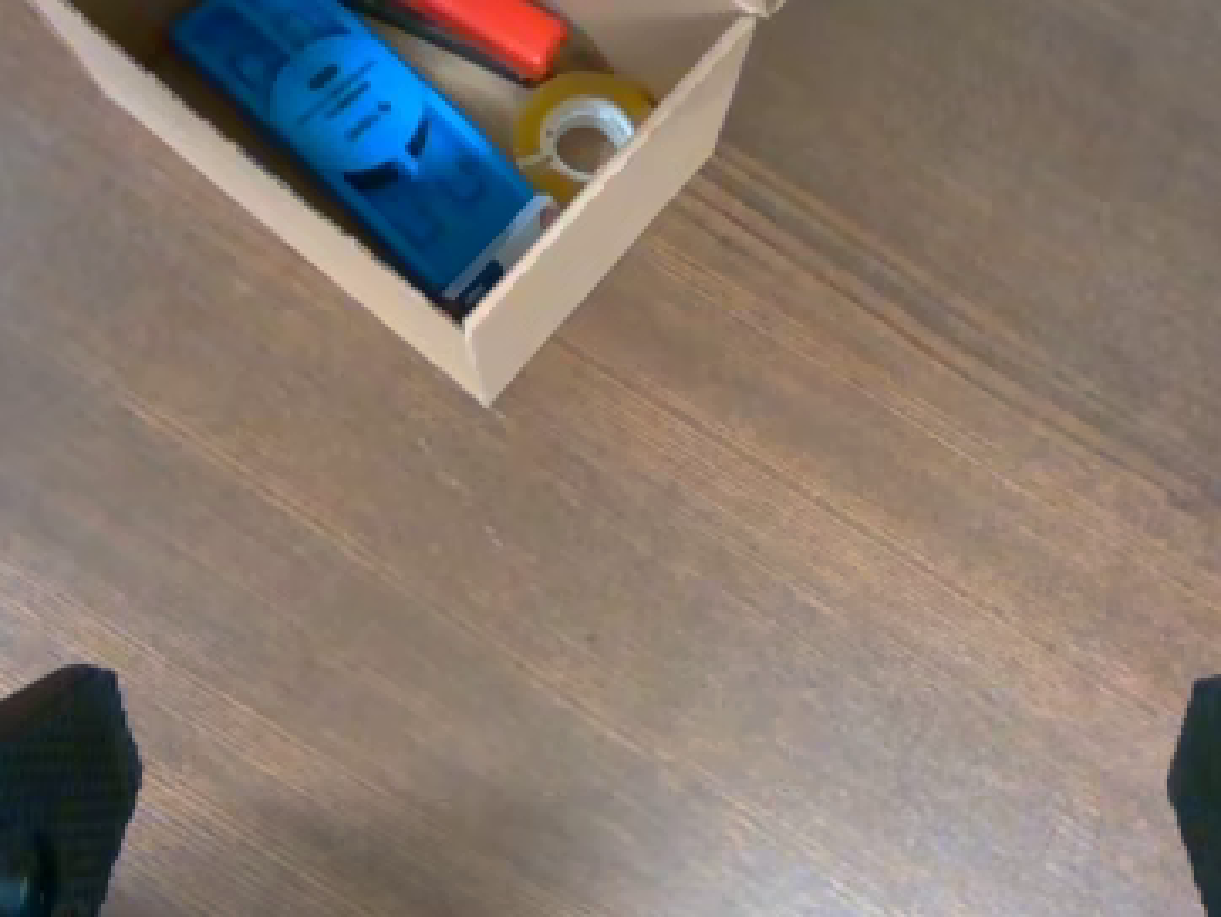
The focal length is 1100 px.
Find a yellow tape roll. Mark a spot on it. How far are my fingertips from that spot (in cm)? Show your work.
Where the fingertips would meet: pixel (655, 722), depth: about 9.5 cm
Yellow tape roll: pixel (588, 102), depth: about 41.6 cm
Forward = object depth - fingertip depth = 41.6 - 9.5 = 32.1 cm
Right of the fingertips: about -2.6 cm
Down from the fingertips: about -11.7 cm
Distance = sqrt(forward^2 + right^2 + down^2) = sqrt(32.1^2 + (-2.6)^2 + (-11.7)^2) = 34.3 cm
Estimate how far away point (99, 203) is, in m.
0.404
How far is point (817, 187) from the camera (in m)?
0.432
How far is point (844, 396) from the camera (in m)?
0.410
